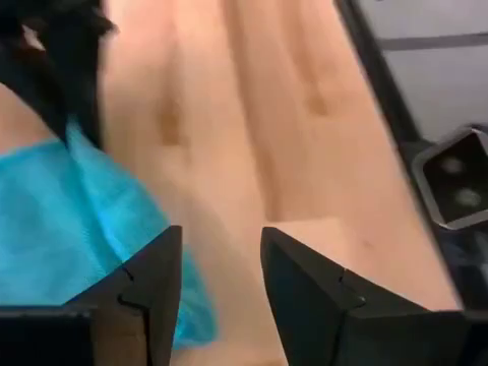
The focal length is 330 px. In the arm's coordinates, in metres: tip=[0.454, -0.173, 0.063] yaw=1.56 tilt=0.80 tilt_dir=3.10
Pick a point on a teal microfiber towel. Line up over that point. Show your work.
Teal microfiber towel: at (8, 233)
Where the gripper would land: (212, 283)
Error right in the image ≈ -0.113 m
Error up in the image ≈ 0.026 m
Image right, in the arm's axes = (cos(yaw), sin(yaw)) = (cos(1.56), sin(1.56)) = (0.011, 1.000)
Image up, in the arm's axes = (-sin(yaw), cos(yaw)) = (-1.000, 0.011)
Move = error right · image right + error up · image up = -0.113 · (0.011, 1.000) + 0.026 · (-1.000, 0.011) = (-0.027, -0.113) m
New position = tip + move = (0.454, -0.173) + (-0.027, -0.113) = (0.427, -0.286) m
Distance to move = √((-0.027)² + (-0.113)²) = 0.116 m
Lined up before the move (within 0.02 m)? 0.116 ≥ 0.02, so no
